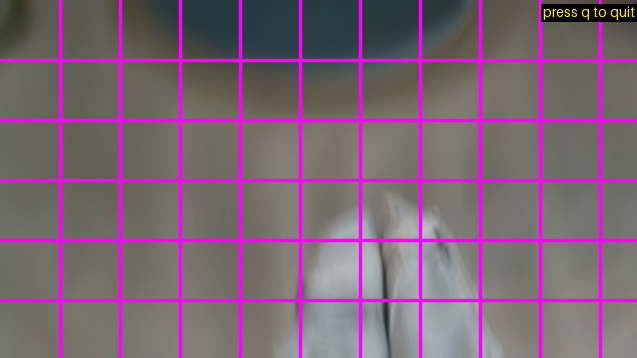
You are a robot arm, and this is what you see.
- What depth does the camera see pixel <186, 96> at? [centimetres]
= 37.2
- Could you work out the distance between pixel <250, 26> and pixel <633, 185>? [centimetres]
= 22.7
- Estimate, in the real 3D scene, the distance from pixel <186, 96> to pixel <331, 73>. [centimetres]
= 7.6
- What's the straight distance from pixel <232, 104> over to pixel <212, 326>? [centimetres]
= 11.7
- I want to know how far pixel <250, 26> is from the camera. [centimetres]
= 39.4
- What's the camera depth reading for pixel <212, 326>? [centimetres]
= 38.0
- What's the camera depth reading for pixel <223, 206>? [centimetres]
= 35.4
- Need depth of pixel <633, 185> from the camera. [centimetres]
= 39.8
